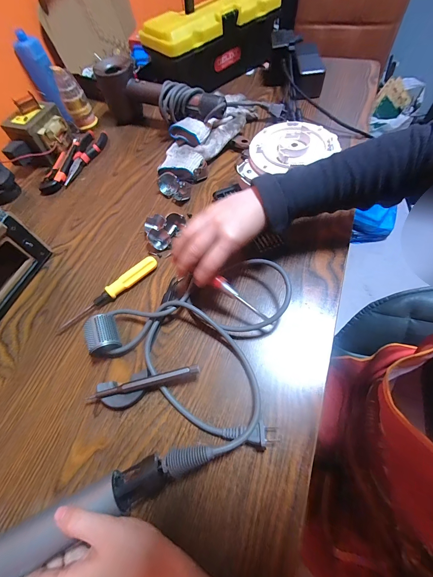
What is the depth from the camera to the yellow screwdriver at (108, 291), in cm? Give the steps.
Edge pixels: (57, 331), (156, 260)
Real size parallel to the image plane ~ 17.4 cm
Size in the image = sqrt((156 - 57)**2 + (331 - 260)**2) = 122 px
Focal length ~ 260 px
Distance from the camera = focal length * real size / size in the image = 260 * 17.4 / 122 = 37.1 cm
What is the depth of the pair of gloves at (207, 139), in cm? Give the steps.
Edge pixels: (158, 172), (256, 112)
Real size parallel to the image plane ~ 23.1 cm
Size in the image = sqrt((256 - 158)**2 + (172 - 112)**2) = 115 px
Distance from the camera = focal length * real size / size in the image = 260 * 23.1 / 115 = 52.2 cm
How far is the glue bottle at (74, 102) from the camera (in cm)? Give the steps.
Edge pixels: (55, 65), (89, 129)
Real size parallel to the image plane ~ 15.3 cm
Size in the image = sqrt((89 - 55)**2 + (129 - 65)**2) = 72 px
Distance from the camera = focal length * real size / size in the image = 260 * 15.3 / 72 = 55.2 cm
